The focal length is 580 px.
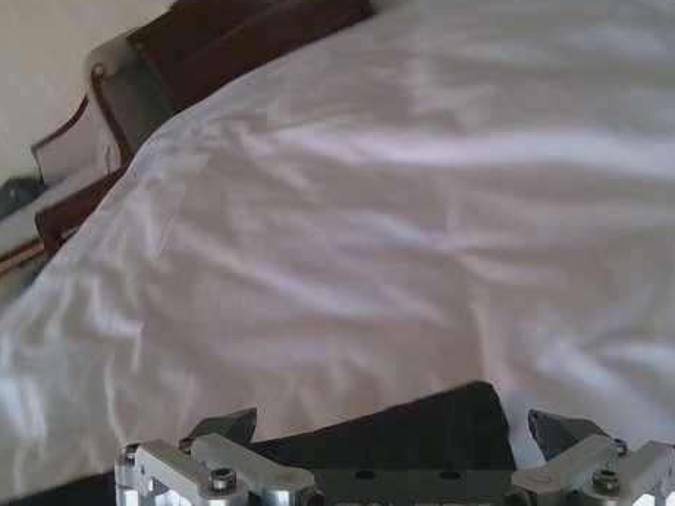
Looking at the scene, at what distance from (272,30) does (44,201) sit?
66.28 inches

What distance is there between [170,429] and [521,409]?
0.900 feet

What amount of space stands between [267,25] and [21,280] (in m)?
2.278

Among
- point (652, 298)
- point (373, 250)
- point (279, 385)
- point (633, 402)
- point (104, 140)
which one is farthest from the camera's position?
point (104, 140)

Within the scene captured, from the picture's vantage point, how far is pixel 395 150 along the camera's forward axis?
0.641 metres

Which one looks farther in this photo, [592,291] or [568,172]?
[568,172]

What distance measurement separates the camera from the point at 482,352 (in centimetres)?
34.6

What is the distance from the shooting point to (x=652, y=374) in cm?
26.4

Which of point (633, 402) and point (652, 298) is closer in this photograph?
point (633, 402)

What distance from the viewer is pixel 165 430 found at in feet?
1.453

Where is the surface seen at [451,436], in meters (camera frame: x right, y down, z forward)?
(0.055, 0.088, 0.270)

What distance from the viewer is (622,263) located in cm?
33.7

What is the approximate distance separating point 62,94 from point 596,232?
12.562 feet

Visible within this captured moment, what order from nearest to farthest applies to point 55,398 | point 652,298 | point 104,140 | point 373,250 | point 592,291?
point 652,298 < point 592,291 < point 373,250 < point 55,398 < point 104,140

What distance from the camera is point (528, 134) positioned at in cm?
49.4

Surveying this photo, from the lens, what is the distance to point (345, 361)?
0.406 meters

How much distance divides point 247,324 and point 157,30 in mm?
2820

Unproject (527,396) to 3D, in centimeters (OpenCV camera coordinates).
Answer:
(10.0, 7.6, 29.4)

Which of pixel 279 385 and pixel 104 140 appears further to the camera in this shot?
pixel 104 140

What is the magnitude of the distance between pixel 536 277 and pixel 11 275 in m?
4.290

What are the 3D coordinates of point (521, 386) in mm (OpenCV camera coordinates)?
(100, 72, 303)

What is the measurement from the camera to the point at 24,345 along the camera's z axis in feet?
2.351

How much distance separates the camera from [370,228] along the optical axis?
1.768ft
